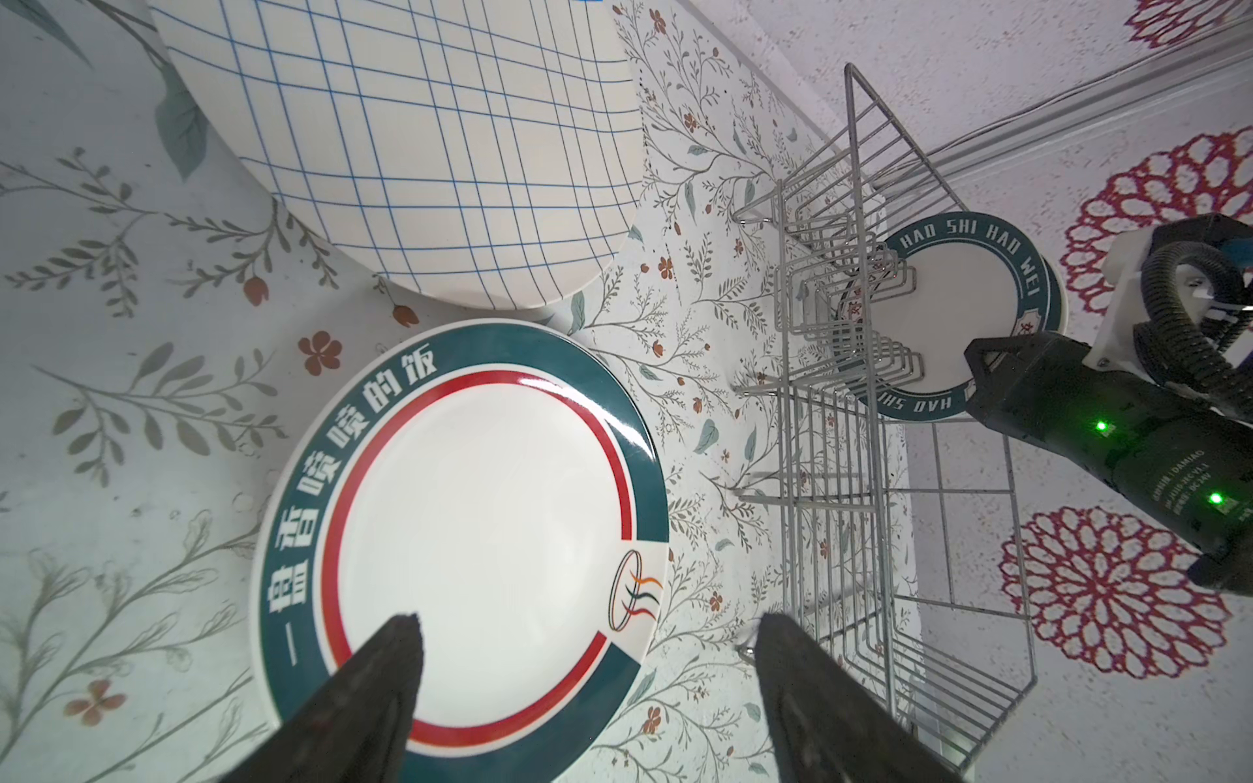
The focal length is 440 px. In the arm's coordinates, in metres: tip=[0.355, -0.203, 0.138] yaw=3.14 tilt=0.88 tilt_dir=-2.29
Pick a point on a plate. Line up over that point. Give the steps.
Plate: pixel (467, 504)
Where the gripper would land: (418, 548)
Gap right in the picture ≈ 0.022 m
Gap up in the picture ≈ 0.016 m
Picture right, in the arm's axes = (cos(yaw), sin(yaw)) = (cos(3.14), sin(3.14)) = (-1.000, 0.002)
Picture up, in the arm's axes = (-sin(yaw), cos(yaw)) = (-0.002, -1.000)
Move = gap right * picture right + gap up * picture up = 0.022 * (-1.000, 0.002) + 0.016 * (-0.002, -1.000) = (-0.022, -0.016) m
New position = tip + move = (0.355, -0.203) + (-0.022, -0.016) = (0.333, -0.219) m
Distance to move = sqrt((-0.022)^2 + (-0.016)^2) = 0.027 m
Lined up before the move (within 0.02 m)? 0.027 >= 0.02, so no
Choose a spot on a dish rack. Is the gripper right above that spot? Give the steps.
Dish rack: pixel (829, 569)
Where the gripper would land: (418, 548)
Gap right in the picture ≈ 0.386 m
Gap up in the picture ≈ -0.064 m
Picture right, in the arm's axes = (cos(yaw), sin(yaw)) = (cos(3.14), sin(3.14)) = (-1.000, 0.002)
Picture up, in the arm's axes = (-sin(yaw), cos(yaw)) = (-0.002, -1.000)
Move = gap right * picture right + gap up * picture up = 0.386 * (-1.000, 0.002) + (-0.064) * (-0.002, -1.000) = (-0.386, 0.065) m
New position = tip + move = (0.355, -0.203) + (-0.386, 0.065) = (-0.031, -0.138) m
Distance to move = sqrt((-0.386)^2 + 0.065^2) = 0.391 m
Lined up (within 0.02 m)? 0.391 >= 0.02, so no
